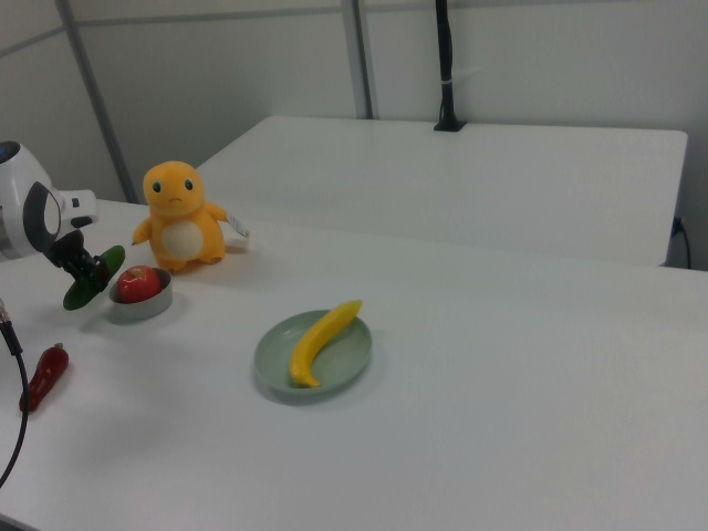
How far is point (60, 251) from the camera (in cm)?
116.7
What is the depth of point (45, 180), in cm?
107.6
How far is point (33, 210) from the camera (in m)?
1.000
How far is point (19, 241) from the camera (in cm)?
99.4
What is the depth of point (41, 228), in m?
1.007
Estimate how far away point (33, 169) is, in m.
1.045
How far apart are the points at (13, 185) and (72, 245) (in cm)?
19.3
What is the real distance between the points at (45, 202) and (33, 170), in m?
0.064
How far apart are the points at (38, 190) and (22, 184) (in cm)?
2.4
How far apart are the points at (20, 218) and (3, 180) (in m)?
0.066
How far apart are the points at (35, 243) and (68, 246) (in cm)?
16.3
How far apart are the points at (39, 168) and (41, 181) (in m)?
0.021
